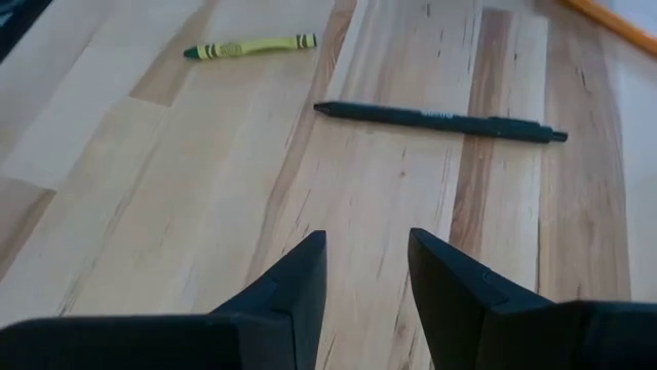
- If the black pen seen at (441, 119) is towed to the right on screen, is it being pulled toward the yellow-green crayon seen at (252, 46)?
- no
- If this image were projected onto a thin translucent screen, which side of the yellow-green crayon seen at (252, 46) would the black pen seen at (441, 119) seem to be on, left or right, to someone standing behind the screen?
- left
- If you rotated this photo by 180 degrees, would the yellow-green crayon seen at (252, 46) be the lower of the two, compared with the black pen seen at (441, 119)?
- yes
